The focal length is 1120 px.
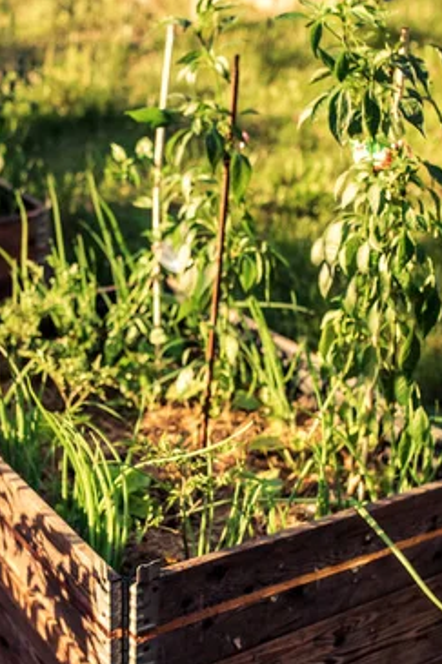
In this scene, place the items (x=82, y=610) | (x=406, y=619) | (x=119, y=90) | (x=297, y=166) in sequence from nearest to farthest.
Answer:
(x=82, y=610)
(x=406, y=619)
(x=297, y=166)
(x=119, y=90)

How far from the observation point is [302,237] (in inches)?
197

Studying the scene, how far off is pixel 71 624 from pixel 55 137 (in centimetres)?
485

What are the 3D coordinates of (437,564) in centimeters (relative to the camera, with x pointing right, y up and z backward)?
(49, -53, -253)

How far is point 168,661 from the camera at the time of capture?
212 cm

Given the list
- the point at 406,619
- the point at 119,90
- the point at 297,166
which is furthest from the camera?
the point at 119,90

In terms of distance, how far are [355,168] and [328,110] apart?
15 cm

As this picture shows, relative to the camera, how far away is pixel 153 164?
306cm

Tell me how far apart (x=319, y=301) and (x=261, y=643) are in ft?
7.34

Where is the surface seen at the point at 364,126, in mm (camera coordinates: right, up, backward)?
(291, 417, -2317)

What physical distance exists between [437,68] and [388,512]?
5696mm

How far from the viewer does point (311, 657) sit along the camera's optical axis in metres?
2.38

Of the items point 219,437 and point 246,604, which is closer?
point 246,604

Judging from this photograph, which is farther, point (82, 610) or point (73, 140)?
point (73, 140)

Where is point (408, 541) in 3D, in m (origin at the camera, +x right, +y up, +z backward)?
(0.41, -0.45, -2.42)

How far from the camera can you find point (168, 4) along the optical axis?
33.8 feet

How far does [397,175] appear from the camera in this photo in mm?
2322

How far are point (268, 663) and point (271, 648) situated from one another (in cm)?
3

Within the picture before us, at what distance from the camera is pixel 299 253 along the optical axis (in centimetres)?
484

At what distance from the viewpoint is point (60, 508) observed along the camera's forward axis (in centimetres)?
247

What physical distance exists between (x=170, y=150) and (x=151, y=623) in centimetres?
120

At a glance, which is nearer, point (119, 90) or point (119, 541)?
point (119, 541)

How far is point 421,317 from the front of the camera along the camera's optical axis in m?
2.45
